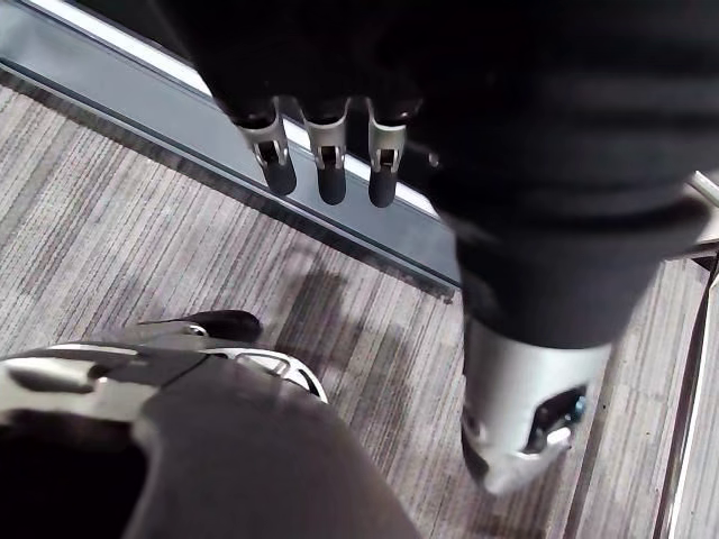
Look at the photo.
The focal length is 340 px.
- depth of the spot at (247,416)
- 0.131 m
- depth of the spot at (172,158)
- 0.527 m
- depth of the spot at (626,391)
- 0.697 m
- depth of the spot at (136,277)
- 0.506 m
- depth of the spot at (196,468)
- 0.097 m
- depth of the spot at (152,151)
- 0.521 m
